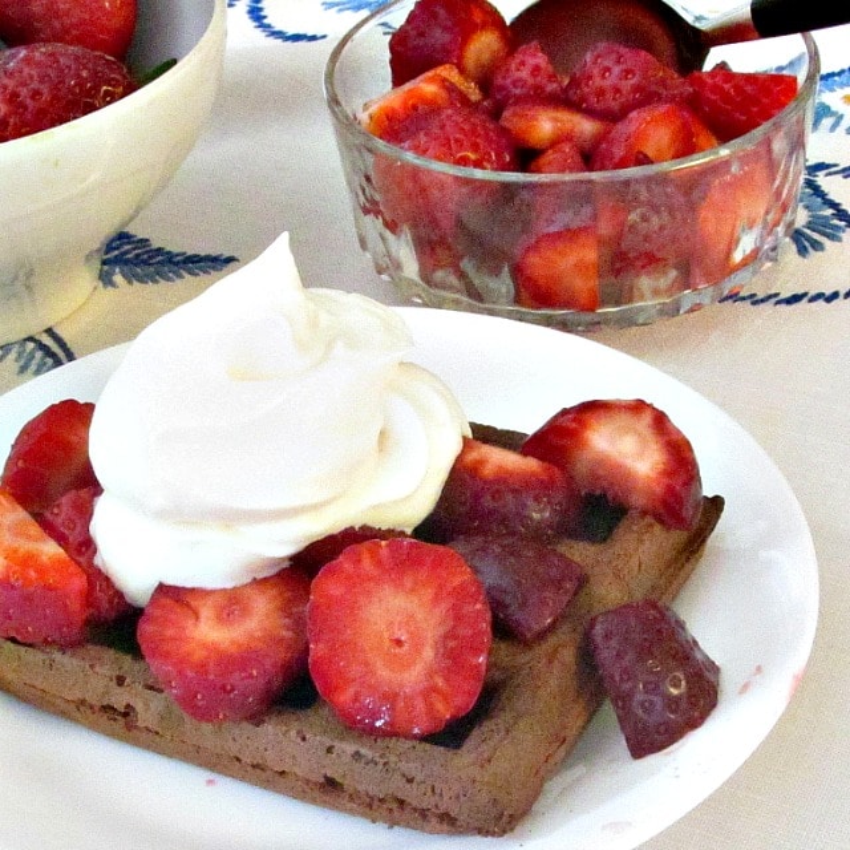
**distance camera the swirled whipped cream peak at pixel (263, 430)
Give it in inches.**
Approx. 13.2in

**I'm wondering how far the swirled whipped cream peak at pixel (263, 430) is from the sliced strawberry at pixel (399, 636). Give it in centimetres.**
Approx. 4.4cm

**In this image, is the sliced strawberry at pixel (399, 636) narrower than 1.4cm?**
No

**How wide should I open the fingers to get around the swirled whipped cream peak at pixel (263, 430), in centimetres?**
Approx. 6.2cm

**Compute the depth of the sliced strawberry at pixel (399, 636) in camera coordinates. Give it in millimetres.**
Approx. 318mm

